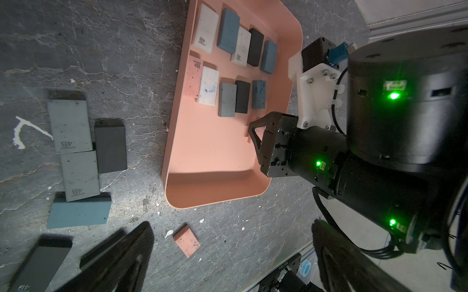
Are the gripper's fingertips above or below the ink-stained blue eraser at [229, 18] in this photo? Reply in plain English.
The gripper's fingertips appear below the ink-stained blue eraser at [229, 18] in the photo.
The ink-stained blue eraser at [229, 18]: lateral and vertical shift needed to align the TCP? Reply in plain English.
Needs 0.004 meters to the left and 0.123 meters up to point at the ink-stained blue eraser at [229, 18].
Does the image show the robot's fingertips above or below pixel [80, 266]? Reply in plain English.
In the image, the robot's fingertips are above pixel [80, 266].
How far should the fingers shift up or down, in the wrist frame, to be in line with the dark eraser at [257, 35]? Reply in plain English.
0.107 meters up.
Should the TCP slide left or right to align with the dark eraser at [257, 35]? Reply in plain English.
For the dark eraser at [257, 35], it's right.
